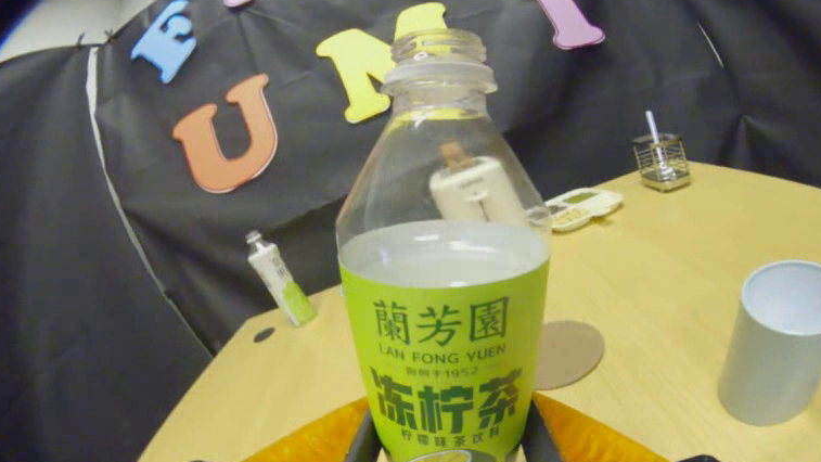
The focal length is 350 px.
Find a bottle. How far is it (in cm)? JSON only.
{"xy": [446, 216], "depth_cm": 8.4}
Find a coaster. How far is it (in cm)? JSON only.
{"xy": [571, 341], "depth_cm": 31.3}
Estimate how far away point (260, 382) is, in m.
0.419
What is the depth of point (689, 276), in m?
0.324
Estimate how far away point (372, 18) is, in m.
0.641
